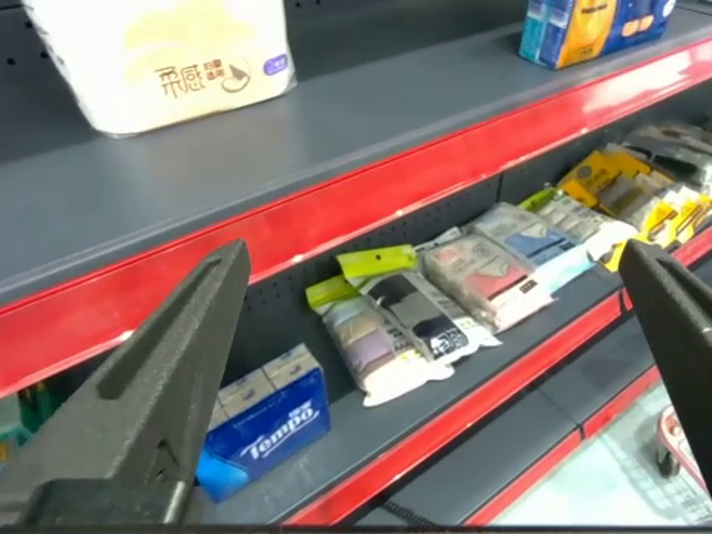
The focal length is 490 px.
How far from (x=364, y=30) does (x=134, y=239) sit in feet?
1.19

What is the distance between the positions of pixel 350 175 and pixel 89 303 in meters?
0.17

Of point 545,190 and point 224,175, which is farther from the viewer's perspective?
point 545,190

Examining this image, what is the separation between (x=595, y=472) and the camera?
1012 mm

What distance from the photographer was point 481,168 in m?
0.37

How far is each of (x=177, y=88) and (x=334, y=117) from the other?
4.48 inches

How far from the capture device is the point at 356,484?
0.59 metres

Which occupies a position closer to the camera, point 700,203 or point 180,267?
point 180,267

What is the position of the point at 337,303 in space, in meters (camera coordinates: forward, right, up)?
(0.767, -0.028, -0.058)

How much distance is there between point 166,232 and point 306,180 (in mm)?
87

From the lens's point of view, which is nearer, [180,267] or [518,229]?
[180,267]

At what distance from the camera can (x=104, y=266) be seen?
0.28 meters

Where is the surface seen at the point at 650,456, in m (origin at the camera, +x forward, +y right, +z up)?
(1.031, 0.662, -0.426)

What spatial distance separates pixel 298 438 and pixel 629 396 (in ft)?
2.71

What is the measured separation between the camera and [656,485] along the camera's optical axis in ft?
3.25

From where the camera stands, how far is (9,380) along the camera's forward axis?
0.880 feet

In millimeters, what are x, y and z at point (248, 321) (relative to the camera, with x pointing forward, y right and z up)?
(745, -159, -82)

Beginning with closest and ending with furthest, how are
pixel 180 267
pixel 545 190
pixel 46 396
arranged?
pixel 180 267 → pixel 46 396 → pixel 545 190

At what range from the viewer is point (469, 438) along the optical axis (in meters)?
0.99

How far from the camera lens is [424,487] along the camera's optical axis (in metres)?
0.93

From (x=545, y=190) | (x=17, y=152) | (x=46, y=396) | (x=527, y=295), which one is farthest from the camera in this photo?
(x=545, y=190)

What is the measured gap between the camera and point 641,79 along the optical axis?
432 mm

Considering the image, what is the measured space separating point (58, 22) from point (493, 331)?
60.1 centimetres
